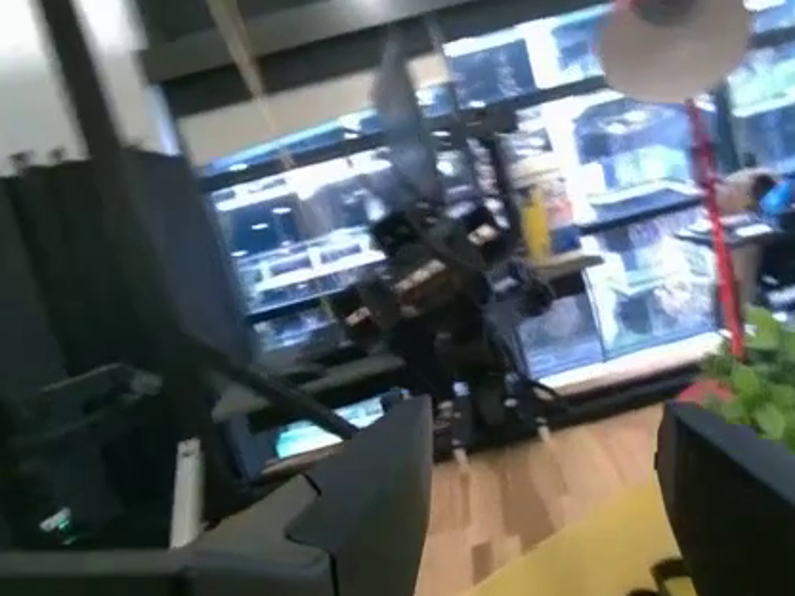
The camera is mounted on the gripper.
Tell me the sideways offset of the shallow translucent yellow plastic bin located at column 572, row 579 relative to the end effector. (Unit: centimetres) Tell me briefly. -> Should be 4.3 cm to the right.
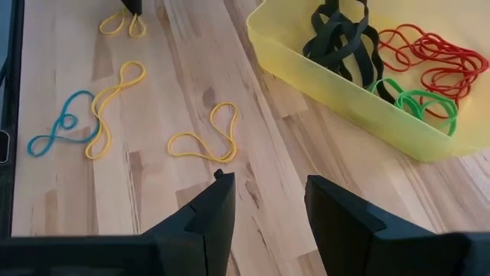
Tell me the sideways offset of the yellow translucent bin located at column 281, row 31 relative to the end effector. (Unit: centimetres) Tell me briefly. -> Should be 3.3 cm to the right.
